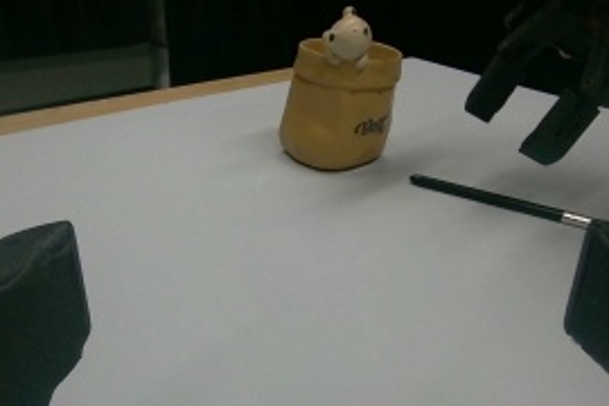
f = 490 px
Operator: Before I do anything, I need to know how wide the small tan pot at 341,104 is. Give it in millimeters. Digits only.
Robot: 75
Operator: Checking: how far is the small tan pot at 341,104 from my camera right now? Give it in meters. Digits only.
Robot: 0.332
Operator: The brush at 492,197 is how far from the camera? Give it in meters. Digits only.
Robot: 0.339
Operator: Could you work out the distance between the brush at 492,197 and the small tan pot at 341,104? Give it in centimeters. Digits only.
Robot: 12.3
